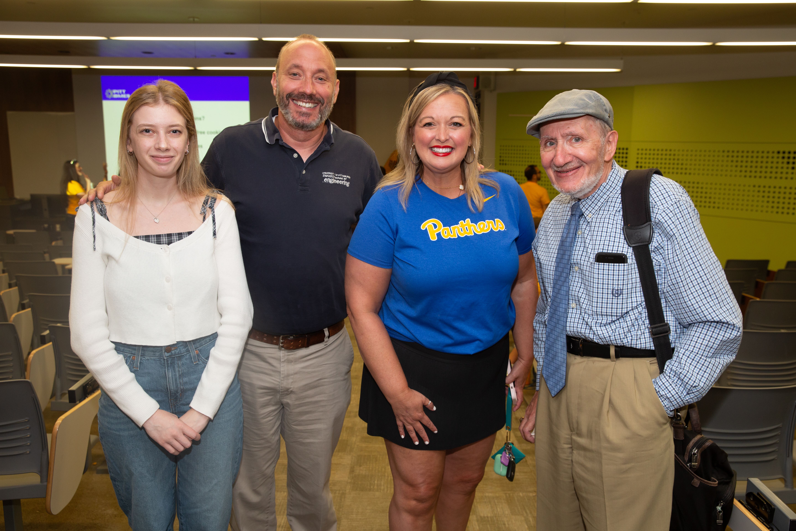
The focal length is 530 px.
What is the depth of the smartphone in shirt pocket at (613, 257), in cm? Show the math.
Endpoints: (594, 257), (627, 258)
True size ≈ 9.2 cm
Size in pixels = √((627 − 594)² + (258 − 257)²) = 33 px
Distance from the camera = focal length × true size ÷ size in pixels = 530 × 9.2 ÷ 33 = 147.8 cm
